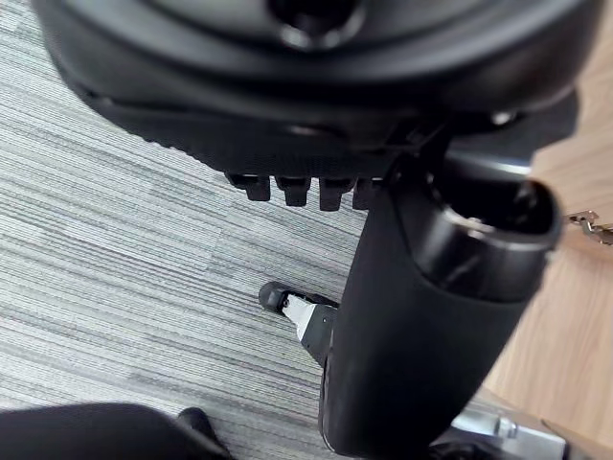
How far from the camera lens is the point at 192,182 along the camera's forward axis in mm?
547

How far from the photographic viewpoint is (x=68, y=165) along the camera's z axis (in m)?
0.513

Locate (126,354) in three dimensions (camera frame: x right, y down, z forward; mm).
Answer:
(-345, 196, 512)

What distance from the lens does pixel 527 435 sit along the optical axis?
0.115 m

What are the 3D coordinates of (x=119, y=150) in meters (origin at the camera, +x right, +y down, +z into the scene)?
(-0.371, -0.174, 0.528)

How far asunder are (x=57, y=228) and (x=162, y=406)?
14.57 inches

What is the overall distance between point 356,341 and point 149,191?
582 millimetres

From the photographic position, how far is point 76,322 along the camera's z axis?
50.1 centimetres

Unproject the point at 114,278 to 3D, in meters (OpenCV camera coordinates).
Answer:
(-0.370, 0.061, 0.516)

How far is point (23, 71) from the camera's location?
19.95 inches

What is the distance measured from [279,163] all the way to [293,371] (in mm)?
562

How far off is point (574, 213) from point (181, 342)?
717 millimetres

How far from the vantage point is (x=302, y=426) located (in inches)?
21.73

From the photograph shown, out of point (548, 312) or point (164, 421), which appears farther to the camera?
point (548, 312)

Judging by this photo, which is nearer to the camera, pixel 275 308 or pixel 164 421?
pixel 164 421

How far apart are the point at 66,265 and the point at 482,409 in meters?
0.645

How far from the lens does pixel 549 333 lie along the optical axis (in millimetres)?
571

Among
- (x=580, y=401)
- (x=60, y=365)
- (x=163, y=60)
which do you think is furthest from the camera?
(x=580, y=401)

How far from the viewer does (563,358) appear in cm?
57.1

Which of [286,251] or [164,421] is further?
[286,251]

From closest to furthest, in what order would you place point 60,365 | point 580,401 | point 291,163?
point 291,163 < point 60,365 < point 580,401

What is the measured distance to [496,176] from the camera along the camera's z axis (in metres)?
0.045

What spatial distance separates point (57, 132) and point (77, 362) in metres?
0.415
